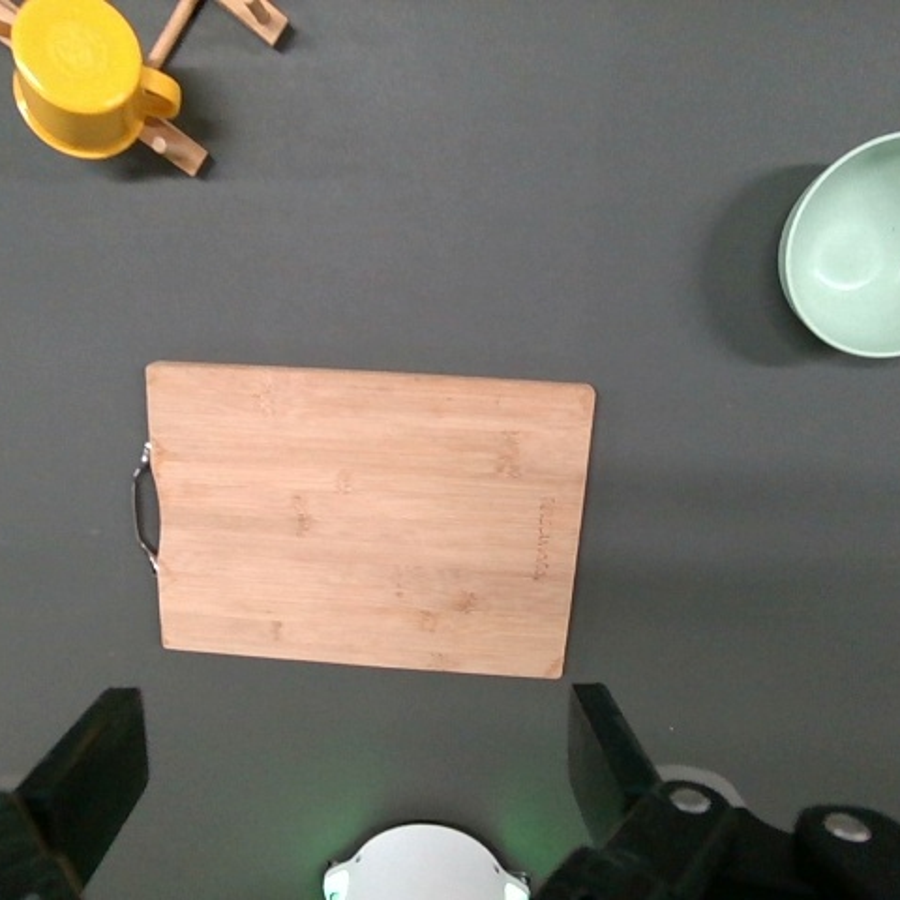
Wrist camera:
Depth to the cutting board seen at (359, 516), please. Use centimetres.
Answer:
56.2
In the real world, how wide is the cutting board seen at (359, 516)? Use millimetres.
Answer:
328
